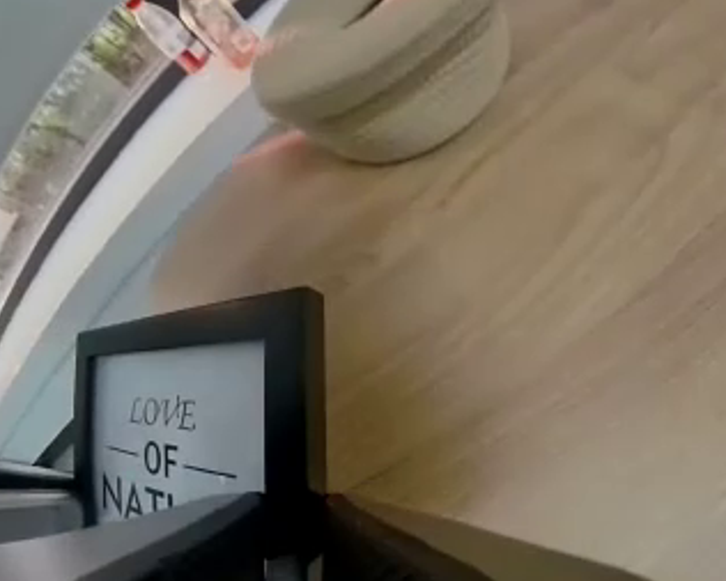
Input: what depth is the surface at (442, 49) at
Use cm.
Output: Close to 18.7 cm.
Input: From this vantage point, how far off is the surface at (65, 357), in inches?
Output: About 29.1 in.
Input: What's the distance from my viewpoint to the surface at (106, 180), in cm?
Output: Approximately 72.8 cm.
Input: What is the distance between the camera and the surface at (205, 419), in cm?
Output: The surface at (205, 419) sits about 11.1 cm away.
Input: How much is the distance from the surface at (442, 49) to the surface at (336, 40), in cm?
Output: Roughly 6.5 cm.
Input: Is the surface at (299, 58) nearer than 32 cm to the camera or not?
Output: Yes.
